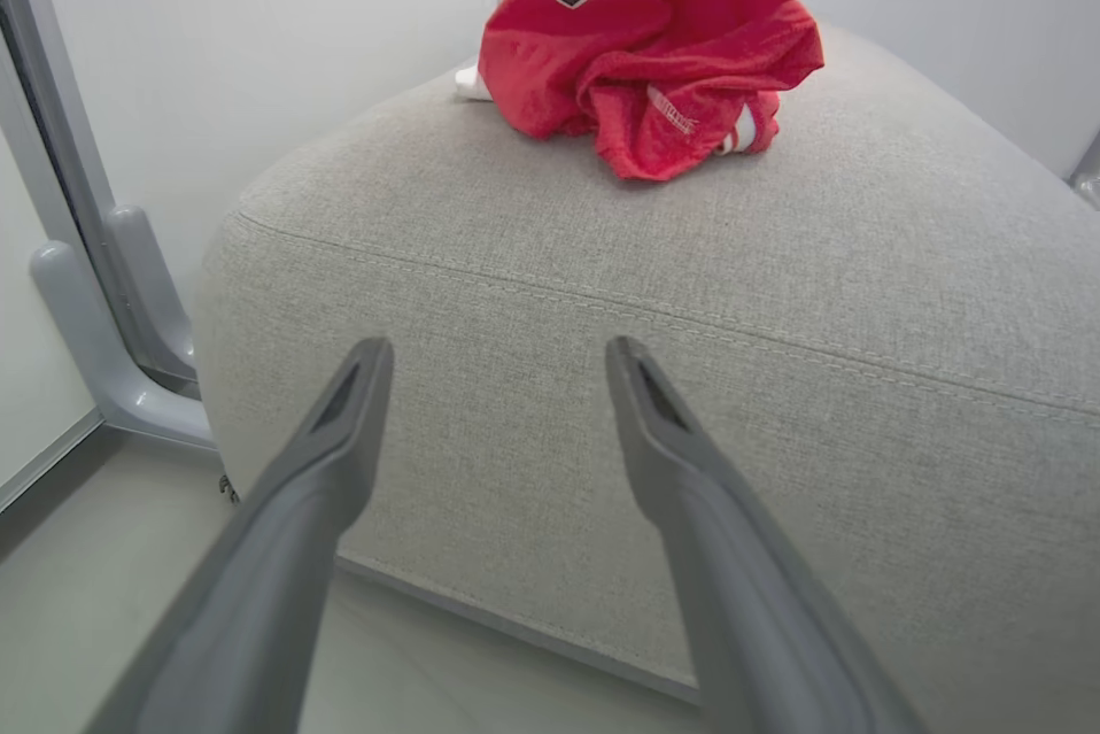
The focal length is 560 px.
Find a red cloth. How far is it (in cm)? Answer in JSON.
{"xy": [649, 33], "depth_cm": 30.5}
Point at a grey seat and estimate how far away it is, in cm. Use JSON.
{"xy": [970, 395], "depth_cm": 20.6}
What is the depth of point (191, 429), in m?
0.52
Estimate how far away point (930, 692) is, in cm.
24.5
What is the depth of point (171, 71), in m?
0.53
